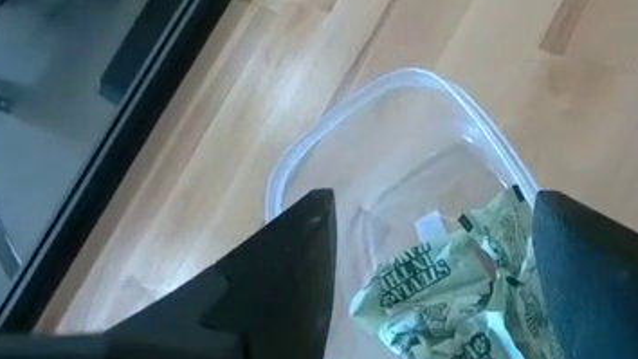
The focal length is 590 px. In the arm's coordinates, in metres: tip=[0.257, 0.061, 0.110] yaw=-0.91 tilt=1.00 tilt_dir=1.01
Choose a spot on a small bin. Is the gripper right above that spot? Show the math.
Small bin: at (411, 156)
Where the gripper would land: (573, 328)
Offset right in the picture ≈ -0.056 m
Offset up in the picture ≈ 0.078 m
Picture right, in the arm's axes = (cos(yaw), sin(yaw)) = (cos(-0.91), sin(-0.91)) = (0.614, -0.790)
Picture up, in the arm's axes = (-sin(yaw), cos(yaw)) = (0.790, 0.614)
Move = offset right × picture right + offset up × picture up = -0.056 × (0.614, -0.790) + 0.078 × (0.790, 0.614) = (0.027, 0.092) m
Goal = tip + move = (0.257, 0.061) + (0.027, 0.092) = (0.284, 0.153) m
Distance to move = √(0.027² + 0.092²) = 0.096 m
Lined up (within 0.02 m)? 0.096 ≥ 0.02, so no
